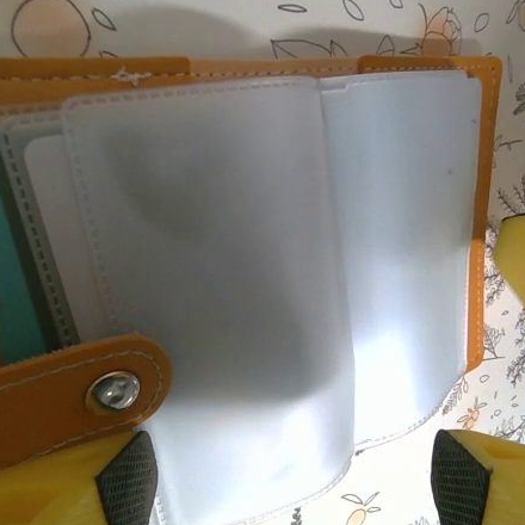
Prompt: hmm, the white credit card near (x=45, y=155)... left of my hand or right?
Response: left

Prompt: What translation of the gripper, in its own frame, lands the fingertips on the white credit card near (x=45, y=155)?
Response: left 41 mm, up 57 mm, forward 8 mm

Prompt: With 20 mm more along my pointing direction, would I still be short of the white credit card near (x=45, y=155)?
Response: no

